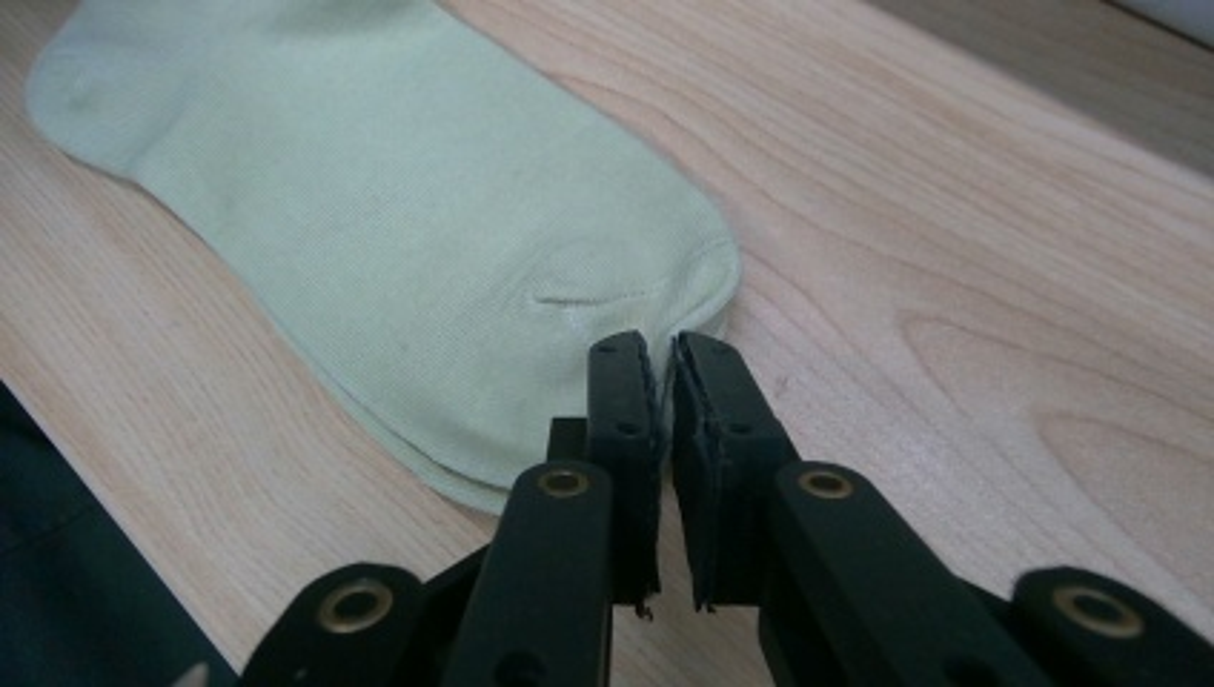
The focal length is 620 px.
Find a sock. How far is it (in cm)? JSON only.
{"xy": [453, 230], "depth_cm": 12.2}
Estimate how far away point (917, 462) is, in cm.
11.2
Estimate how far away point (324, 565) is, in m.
0.12
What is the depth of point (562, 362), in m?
0.11
